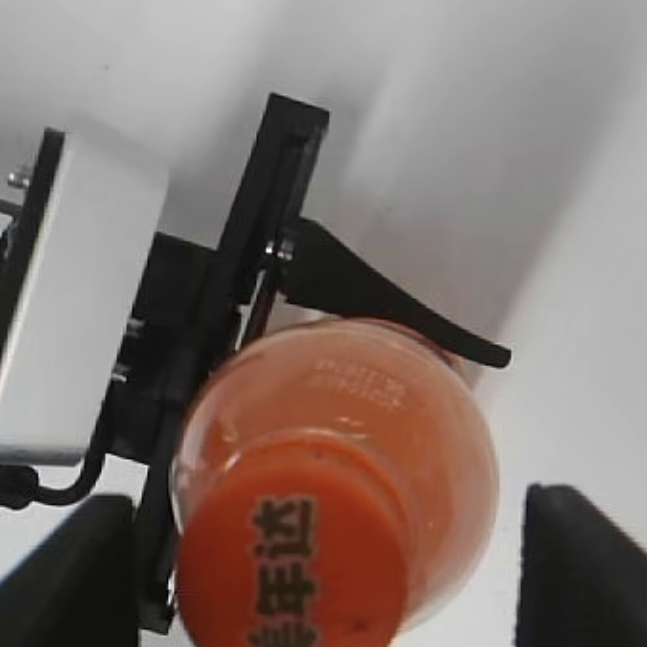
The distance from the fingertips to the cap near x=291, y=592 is 0.4 inches.
